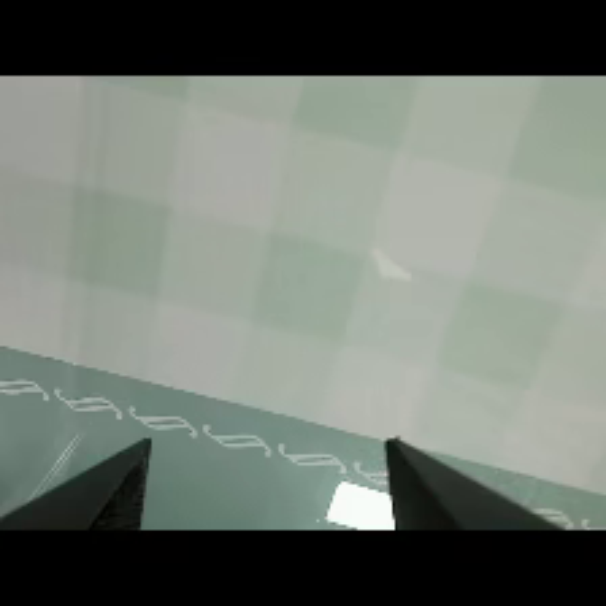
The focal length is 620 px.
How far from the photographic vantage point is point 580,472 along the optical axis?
288 millimetres

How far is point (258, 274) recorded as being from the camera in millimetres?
267

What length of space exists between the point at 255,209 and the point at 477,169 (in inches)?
3.47

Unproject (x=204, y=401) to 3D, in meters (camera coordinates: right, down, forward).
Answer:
(-0.028, 0.031, 0.295)

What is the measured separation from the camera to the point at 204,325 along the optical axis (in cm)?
27.9

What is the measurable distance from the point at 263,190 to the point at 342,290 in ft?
0.177

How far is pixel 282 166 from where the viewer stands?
0.811ft

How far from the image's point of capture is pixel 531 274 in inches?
10.00

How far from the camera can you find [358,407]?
28.8cm

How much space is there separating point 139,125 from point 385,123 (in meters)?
0.096

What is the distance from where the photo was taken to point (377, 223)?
0.252 meters

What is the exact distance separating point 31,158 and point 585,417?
0.866 feet

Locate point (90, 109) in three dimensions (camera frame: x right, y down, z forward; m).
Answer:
(-0.068, -0.090, 0.246)

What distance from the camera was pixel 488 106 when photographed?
0.231m

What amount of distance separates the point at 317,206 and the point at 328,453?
0.390 ft

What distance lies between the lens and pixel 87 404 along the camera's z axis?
0.994 feet

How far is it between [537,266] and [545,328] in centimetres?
2.8

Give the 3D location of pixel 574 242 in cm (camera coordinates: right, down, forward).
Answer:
(12.4, -3.8, 24.7)
